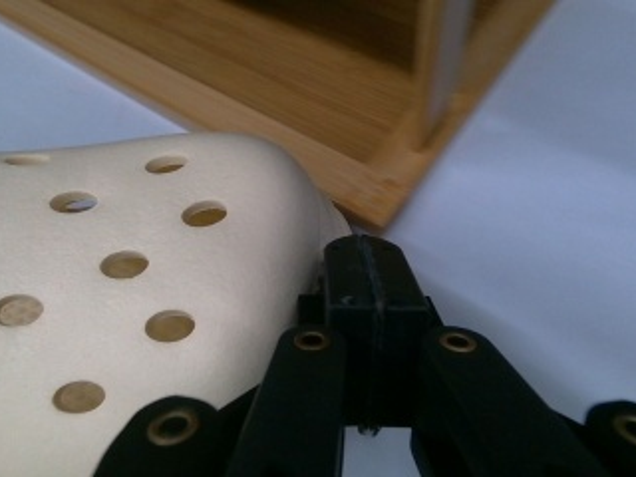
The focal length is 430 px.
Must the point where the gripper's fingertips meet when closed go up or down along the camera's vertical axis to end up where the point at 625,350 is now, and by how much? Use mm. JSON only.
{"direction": "down", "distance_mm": 26}

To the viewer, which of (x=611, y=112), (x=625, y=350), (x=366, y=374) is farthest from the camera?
(x=611, y=112)

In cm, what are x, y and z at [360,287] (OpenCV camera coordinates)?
(0.8, 0.9, 8.4)

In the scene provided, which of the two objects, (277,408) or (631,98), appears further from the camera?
(631,98)

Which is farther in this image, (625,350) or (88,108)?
(88,108)

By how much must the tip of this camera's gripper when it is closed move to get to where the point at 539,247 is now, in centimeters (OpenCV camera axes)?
(7.1, -0.5, 4.1)

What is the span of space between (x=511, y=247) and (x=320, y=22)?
0.142m

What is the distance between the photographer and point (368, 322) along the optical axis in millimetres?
77

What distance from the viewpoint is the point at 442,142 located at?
0.558ft

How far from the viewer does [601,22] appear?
194 millimetres

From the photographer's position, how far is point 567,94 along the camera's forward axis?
18.0cm

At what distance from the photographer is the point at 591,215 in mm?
156

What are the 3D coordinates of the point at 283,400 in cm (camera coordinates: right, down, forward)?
(-0.5, 2.2, 5.8)

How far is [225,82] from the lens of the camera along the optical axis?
201 mm

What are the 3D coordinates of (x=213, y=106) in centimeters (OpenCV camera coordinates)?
(-4.6, -5.8, 18.8)

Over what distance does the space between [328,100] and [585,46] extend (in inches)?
4.53

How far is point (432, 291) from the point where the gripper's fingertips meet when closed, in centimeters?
5.1

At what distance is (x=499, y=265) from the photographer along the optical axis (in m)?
0.152

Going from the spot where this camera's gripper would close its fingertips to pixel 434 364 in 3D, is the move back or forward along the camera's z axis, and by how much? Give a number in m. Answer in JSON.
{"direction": "back", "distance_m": 0.046}

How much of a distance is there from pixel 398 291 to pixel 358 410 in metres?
0.024

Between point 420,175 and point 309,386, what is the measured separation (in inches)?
4.68

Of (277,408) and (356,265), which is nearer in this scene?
(277,408)

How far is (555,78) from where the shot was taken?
184 millimetres

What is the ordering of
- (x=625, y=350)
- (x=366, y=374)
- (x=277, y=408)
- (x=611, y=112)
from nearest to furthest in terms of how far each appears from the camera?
1. (x=277, y=408)
2. (x=366, y=374)
3. (x=625, y=350)
4. (x=611, y=112)

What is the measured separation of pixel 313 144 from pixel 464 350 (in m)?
0.122

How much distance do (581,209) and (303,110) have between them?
0.117 meters

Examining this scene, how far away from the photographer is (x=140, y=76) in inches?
8.01
